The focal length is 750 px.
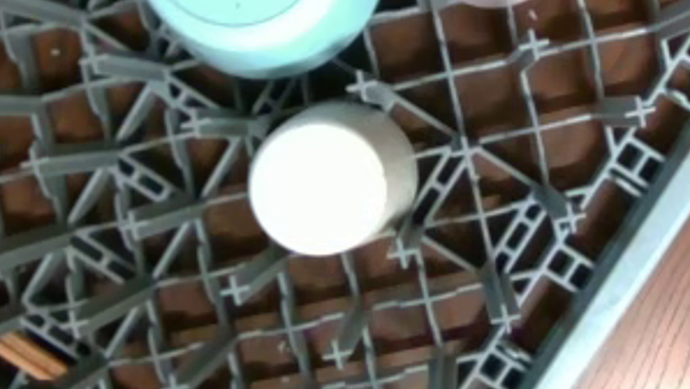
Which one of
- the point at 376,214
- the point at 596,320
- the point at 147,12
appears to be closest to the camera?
the point at 376,214

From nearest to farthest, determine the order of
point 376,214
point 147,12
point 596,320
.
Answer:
point 376,214
point 596,320
point 147,12

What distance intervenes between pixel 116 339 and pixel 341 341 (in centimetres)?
13.0

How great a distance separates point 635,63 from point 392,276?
0.175 meters

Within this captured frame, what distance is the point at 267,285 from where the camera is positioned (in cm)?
42.8

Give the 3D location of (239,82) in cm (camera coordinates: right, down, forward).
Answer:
(-5.6, -6.1, 41.4)

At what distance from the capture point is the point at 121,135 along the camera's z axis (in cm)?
42.6

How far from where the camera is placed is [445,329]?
1.355ft

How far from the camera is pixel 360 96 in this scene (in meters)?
0.401

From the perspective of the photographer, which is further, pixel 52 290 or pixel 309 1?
pixel 52 290

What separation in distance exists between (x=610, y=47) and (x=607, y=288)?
129 mm

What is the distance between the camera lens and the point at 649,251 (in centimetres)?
38.2

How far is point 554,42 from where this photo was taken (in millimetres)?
391

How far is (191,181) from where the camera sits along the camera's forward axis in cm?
42.3

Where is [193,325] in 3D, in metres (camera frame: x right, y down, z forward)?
(-0.084, 0.074, 0.442)

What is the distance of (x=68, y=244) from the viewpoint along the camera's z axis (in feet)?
1.424

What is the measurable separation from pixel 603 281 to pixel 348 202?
15.6 cm

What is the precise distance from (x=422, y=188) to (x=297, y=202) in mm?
102

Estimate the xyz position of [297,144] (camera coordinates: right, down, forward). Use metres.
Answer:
(-0.019, -0.021, 0.315)

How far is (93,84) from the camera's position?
1.394 ft

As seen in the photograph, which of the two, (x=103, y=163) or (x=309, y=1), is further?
(x=103, y=163)

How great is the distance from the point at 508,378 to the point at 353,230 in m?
0.150

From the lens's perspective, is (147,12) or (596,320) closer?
(596,320)
